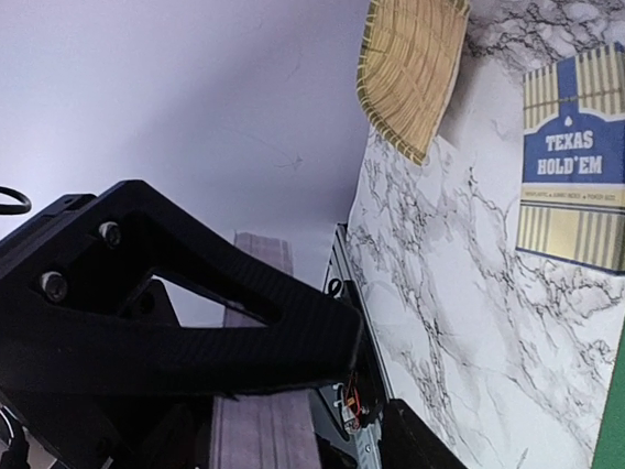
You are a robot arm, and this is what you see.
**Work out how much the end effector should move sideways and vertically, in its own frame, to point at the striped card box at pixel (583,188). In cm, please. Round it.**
right: 12, up: 5

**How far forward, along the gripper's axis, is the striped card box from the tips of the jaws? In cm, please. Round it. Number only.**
5

